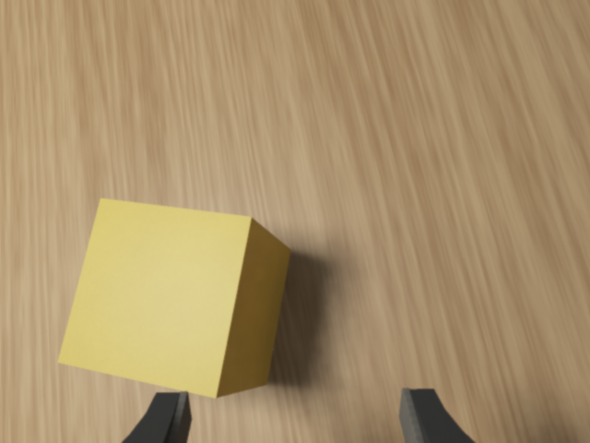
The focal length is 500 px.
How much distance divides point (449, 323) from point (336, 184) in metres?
0.07

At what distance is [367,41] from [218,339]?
0.15m

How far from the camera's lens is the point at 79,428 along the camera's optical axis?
0.690 feet

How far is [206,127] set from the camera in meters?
0.23

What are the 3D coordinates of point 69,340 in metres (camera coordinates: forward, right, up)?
(0.160, -0.072, -0.038)

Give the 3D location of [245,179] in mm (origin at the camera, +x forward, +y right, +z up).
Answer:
(221, -22, 19)

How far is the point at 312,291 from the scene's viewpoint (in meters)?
0.20

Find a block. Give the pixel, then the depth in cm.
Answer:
(178, 298), 15.6 cm

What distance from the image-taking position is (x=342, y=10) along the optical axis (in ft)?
0.76

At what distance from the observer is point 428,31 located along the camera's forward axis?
0.22 metres

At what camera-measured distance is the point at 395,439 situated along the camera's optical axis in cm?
18.3

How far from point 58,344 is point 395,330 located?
0.15m

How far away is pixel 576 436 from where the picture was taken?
6.73 inches

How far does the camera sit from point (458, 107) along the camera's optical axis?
20.8cm

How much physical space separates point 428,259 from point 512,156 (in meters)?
0.05
